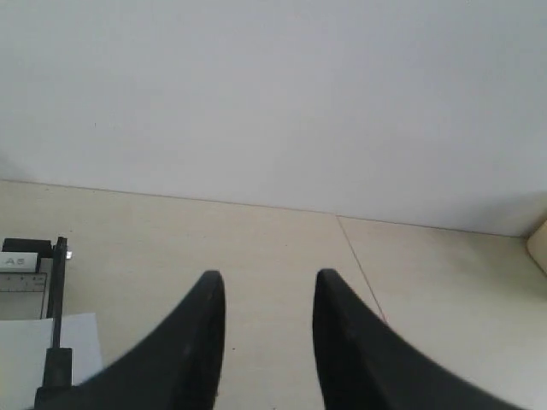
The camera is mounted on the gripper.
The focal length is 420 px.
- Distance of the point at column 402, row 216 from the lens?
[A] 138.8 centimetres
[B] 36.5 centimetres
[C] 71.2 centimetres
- C
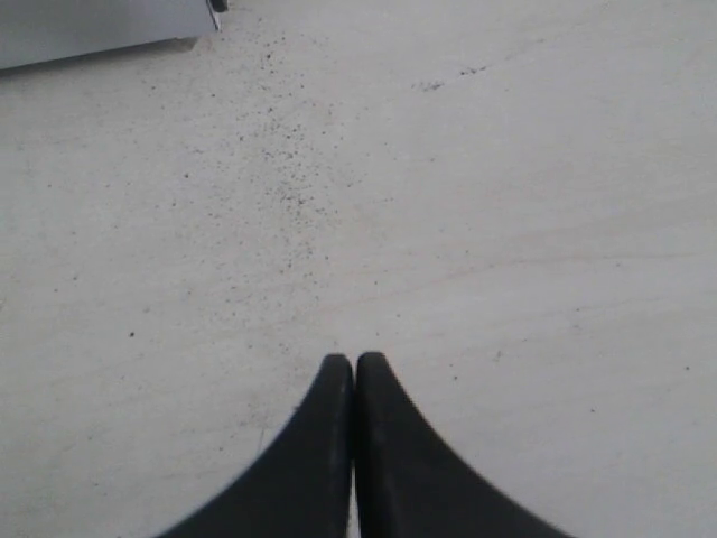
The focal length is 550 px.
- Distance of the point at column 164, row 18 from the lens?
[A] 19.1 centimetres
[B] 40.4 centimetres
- A
